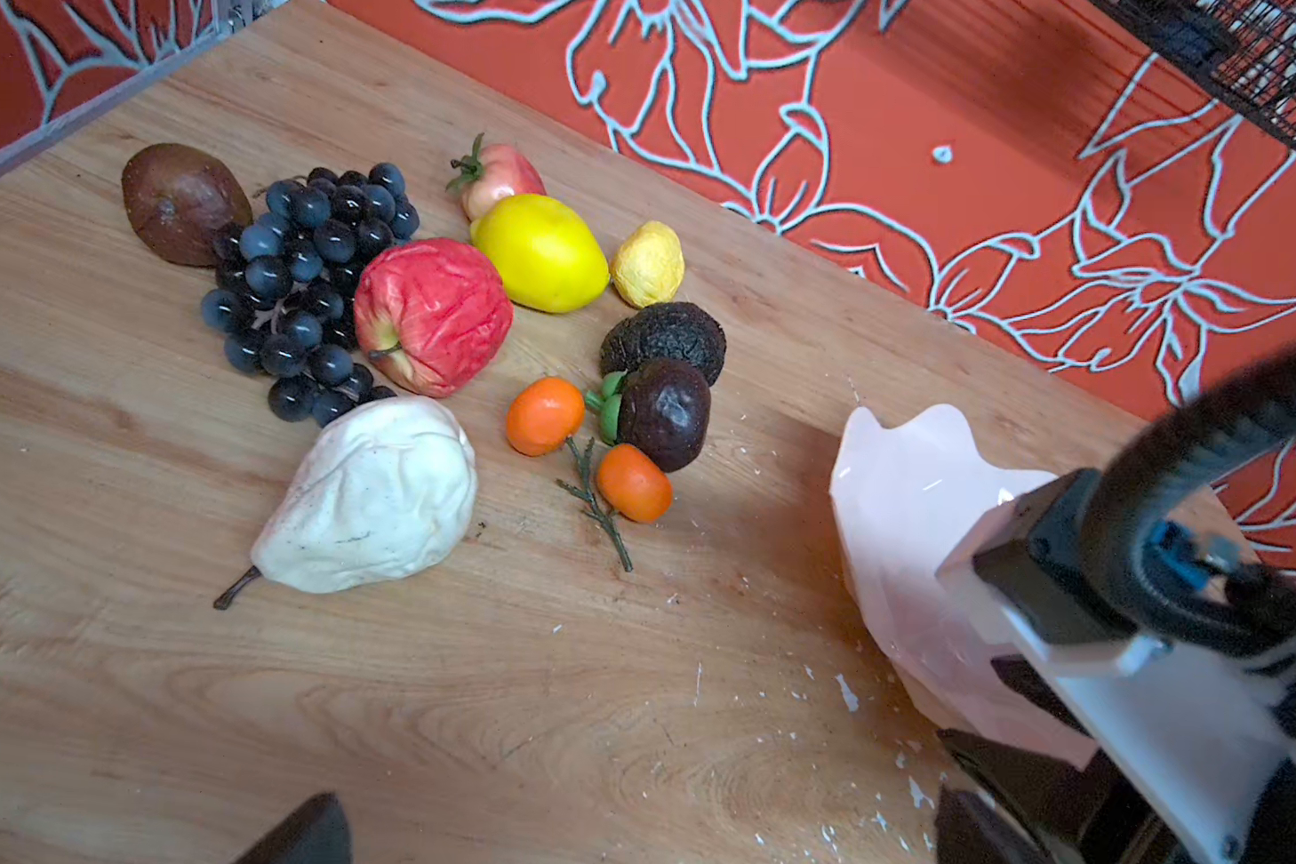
<question>Would a gripper moving from the wrinkled red fruit at (432, 310) to the brown fruit at (183, 196) need to go rightward in the frame?</question>
<answer>No.</answer>
<question>From the viewpoint of someone looking back toward the camera, is the brown fruit at (183, 196) right of the wrinkled red fruit at (432, 310)?</question>
<answer>Yes.</answer>
